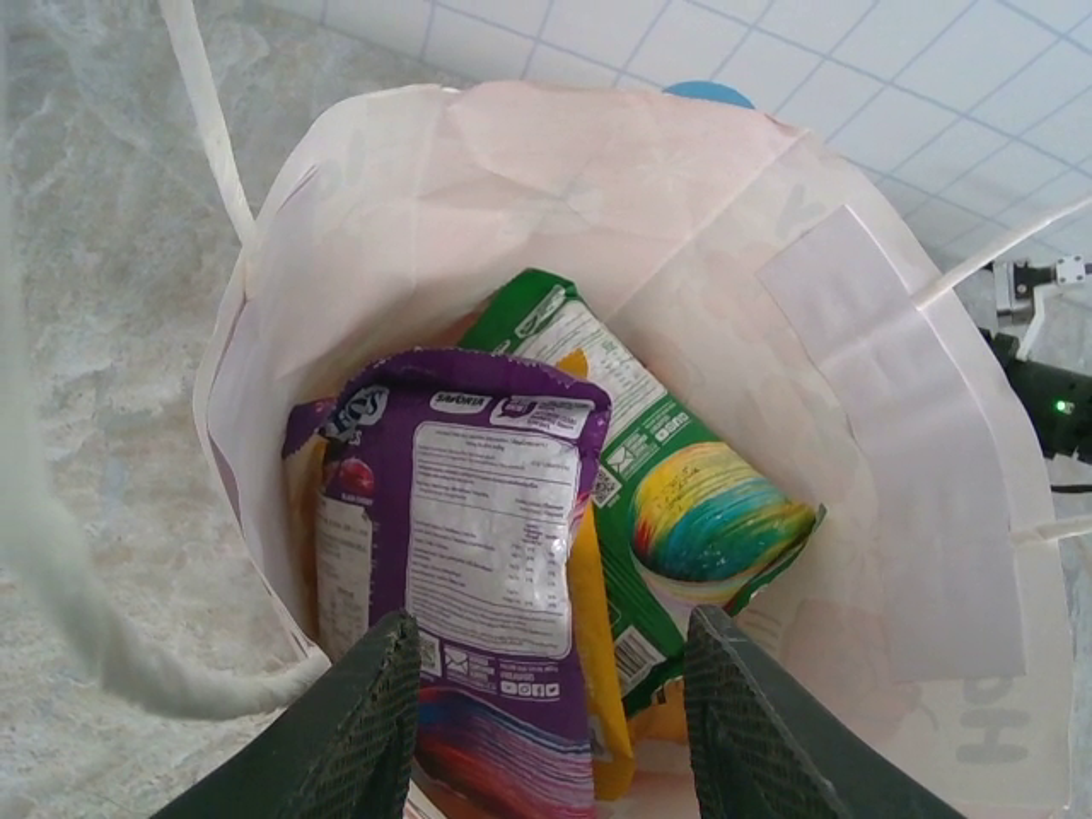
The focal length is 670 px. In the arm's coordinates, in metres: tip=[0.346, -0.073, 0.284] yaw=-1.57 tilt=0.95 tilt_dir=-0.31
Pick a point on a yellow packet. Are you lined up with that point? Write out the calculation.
Yellow packet: at (611, 749)
Spot straight below the gripper: (336, 683)
Gap right in the picture ≈ 0.073 m
Gap up in the picture ≈ -0.023 m
Picture right, in the arm's axes = (cos(yaw), sin(yaw)) = (cos(-1.57), sin(-1.57)) = (0.001, -1.000)
Picture up, in the arm's axes = (-sin(yaw), cos(yaw)) = (1.000, 0.001)
Move = gap right × picture right + gap up × picture up = 0.073 × (0.001, -1.000) + (-0.023) × (1.000, 0.001) = (-0.023, -0.073) m
Goal = tip + move = (0.346, -0.073) + (-0.023, -0.073) = (0.323, -0.146) m
Distance to move = √((-0.023)² + (-0.073)²) = 0.077 m
Lined up (within 0.02 m)? 0.077 ≥ 0.02, so no
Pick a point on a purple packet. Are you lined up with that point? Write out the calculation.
Purple packet: at (461, 464)
Spot straight below the gripper: (336, 683)
Gap right in the picture ≈ 0.008 m
Gap up in the picture ≈ 0.055 m
Picture right, in the arm's axes = (cos(yaw), sin(yaw)) = (cos(-1.57), sin(-1.57)) = (0.001, -1.000)
Picture up, in the arm's axes = (-sin(yaw), cos(yaw)) = (1.000, 0.001)
Move = gap right × picture right + gap up × picture up = 0.008 × (0.001, -1.000) + 0.055 × (1.000, 0.001) = (0.055, -0.008) m
Goal = tip + move = (0.346, -0.073) + (0.055, -0.008) = (0.401, -0.081) m
Distance to move = √(0.055² + (-0.008)²) = 0.056 m
Lined up (within 0.02 m)? 0.056 ≥ 0.02, so no
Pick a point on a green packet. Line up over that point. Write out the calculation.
Green packet: at (695, 529)
Spot straight below the gripper: (336, 683)
Gap right in the picture ≈ 0.099 m
Gap up in the picture ≈ 0.047 m
Picture right, in the arm's axes = (cos(yaw), sin(yaw)) = (cos(-1.57), sin(-1.57)) = (0.001, -1.000)
Picture up, in the arm's axes = (-sin(yaw), cos(yaw)) = (1.000, 0.001)
Move = gap right × picture right + gap up × picture up = 0.099 × (0.001, -1.000) + 0.047 × (1.000, 0.001) = (0.047, -0.099) m
Goal = tip + move = (0.346, -0.073) + (0.047, -0.099) = (0.393, -0.172) m
Distance to move = √(0.047² + (-0.099)²) = 0.110 m
Lined up before the move (within 0.02 m)? 0.110 ≥ 0.02, so no
